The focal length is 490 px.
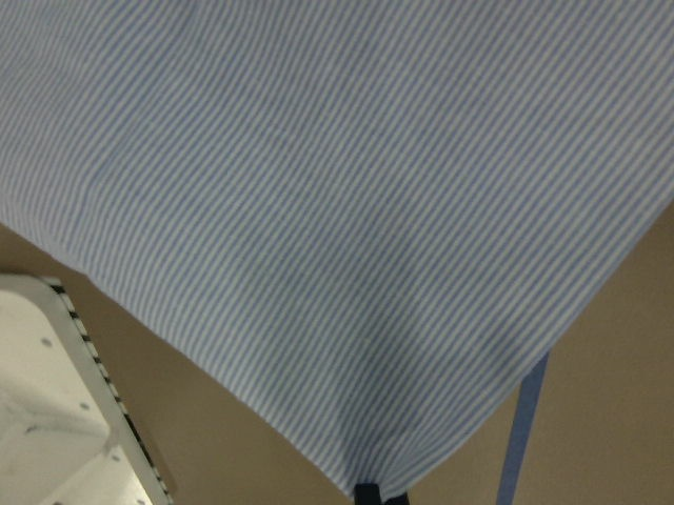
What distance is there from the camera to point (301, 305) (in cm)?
19.1

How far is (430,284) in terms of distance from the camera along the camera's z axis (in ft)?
0.592

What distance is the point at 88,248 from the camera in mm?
199

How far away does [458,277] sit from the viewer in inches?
7.03

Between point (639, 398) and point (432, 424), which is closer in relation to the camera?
point (432, 424)

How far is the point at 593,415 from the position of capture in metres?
0.251

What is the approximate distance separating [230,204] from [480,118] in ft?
0.328

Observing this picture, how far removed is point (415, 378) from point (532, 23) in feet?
0.430

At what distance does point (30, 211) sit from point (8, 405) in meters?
0.225

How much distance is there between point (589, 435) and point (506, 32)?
0.691 feet

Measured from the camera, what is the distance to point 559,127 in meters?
0.168

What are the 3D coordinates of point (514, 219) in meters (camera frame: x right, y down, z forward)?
(0.062, -0.011, 0.172)

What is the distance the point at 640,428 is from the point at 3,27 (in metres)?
0.352

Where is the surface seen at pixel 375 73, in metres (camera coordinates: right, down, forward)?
(0.014, -0.066, 0.180)

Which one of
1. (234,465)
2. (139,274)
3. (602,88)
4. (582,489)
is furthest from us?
(234,465)

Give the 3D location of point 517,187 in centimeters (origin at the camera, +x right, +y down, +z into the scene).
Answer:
(6.3, -2.2, 17.1)

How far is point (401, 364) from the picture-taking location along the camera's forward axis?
0.181 metres

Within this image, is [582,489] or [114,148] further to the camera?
[582,489]

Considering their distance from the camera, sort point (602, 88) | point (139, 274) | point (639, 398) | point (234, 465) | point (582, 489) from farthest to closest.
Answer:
point (234, 465)
point (582, 489)
point (639, 398)
point (139, 274)
point (602, 88)

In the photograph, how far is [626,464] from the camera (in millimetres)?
267

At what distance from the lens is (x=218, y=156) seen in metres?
0.193

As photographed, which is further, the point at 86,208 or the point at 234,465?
the point at 234,465

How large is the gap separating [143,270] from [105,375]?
0.160 meters
